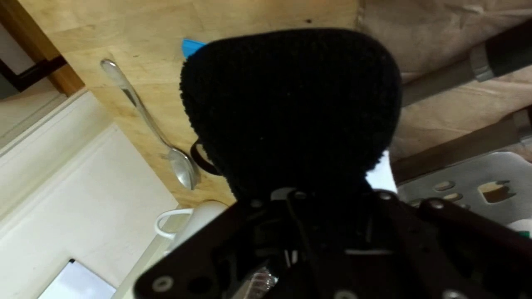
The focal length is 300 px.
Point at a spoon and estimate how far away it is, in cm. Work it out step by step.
Pixel: (145, 116)
Opposite edges: (109, 59), (195, 185)
Span in the image = √((195 − 109)² + (185 − 59)²) = 153 px
True span ≈ 19.1 cm
Depth = focal length × true span ÷ span in the image = 300 × 19.1 ÷ 153 = 37.5 cm
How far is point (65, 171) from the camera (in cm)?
152.8
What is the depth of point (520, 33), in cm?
16.1
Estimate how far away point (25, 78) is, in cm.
162.7
